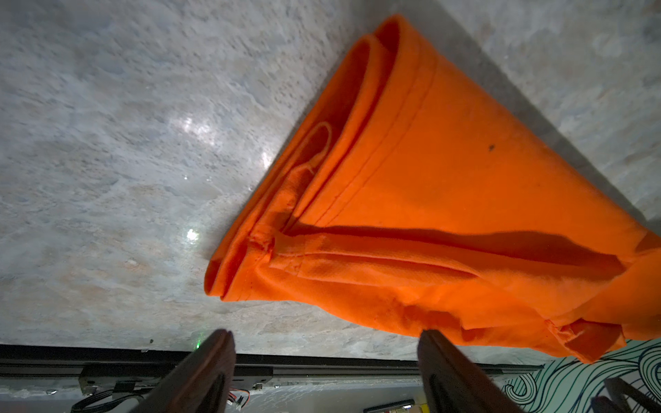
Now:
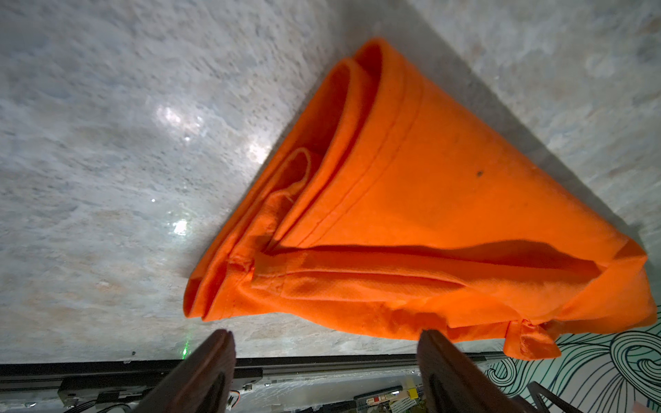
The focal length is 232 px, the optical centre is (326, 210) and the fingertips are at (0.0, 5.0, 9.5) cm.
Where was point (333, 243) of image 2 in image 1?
[349, 224]
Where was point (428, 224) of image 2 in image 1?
[441, 203]
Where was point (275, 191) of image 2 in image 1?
[296, 166]
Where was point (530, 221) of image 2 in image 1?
[544, 207]
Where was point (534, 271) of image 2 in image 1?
[551, 266]
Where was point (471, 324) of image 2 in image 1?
[486, 325]
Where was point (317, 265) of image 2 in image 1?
[333, 248]
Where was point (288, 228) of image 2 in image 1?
[308, 203]
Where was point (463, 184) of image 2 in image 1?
[475, 158]
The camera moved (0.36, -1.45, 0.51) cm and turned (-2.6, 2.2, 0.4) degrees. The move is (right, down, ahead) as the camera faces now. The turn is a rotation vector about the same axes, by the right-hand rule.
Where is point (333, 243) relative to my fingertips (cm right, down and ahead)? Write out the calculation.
Match in image 1: (349, 224)
Lens distortion: small
With the camera's turn undone = (349, 224) rotated by (2.6, -2.2, -0.4) degrees = (340, 213)
Shift in y = 213 - 243 = -30 px
Pixels from centre = 213 - 210 = 3 px
Depth = (focal length * move down - pixels from centre * move ahead) / shift = (232 * (-1.45) - 3 * 0.51) / (-30) = (-336.4 - 1.53) / (-30) = -337.93 / (-30) = 11.3 cm
Right of the camera = (x - centre x) * depth / focal length = (333 - 326) * 11.3 / 232 = 0.3 cm
Down from the camera = (y - centre y) * depth / focal length = (243 - 210) * 11.3 / 232 = 1.6 cm
Offset = (right, down, depth) - fingertips = (0.3, 1.6, 11.3) - (0.0, 5.0, 9.5) = (0.3, -3.4, 1.8) cm
Between the fingers? no
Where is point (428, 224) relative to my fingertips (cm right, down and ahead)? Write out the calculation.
Match in image 1: (441, 203)
Lens distortion: small
With the camera's turn undone = (441, 203) rotated by (2.6, -2.2, -0.4) degrees = (430, 192)
Shift in y = 192 - 224 = -32 px
Pixels from centre = 192 - 210 = -18 px
Depth = (focal length * move down - pixels from centre * move ahead) / shift = (232 * (-1.45) - (-18) * 0.51) / (-32) = (-336.4 - (-9.18)) / (-32) = -327.22 / (-32) = 10.2 cm
Right of the camera = (x - centre x) * depth / focal length = (428 - 326) * 10.2 / 232 = 4.5 cm
Down from the camera = (y - centre y) * depth / focal length = (224 - 210) * 10.2 / 232 = 0.6 cm
Offset = (right, down, depth) - fingertips = (4.5, 0.6, 10.2) - (0.0, 5.0, 9.5) = (4.5, -4.4, 0.7) cm
Between the fingers? no
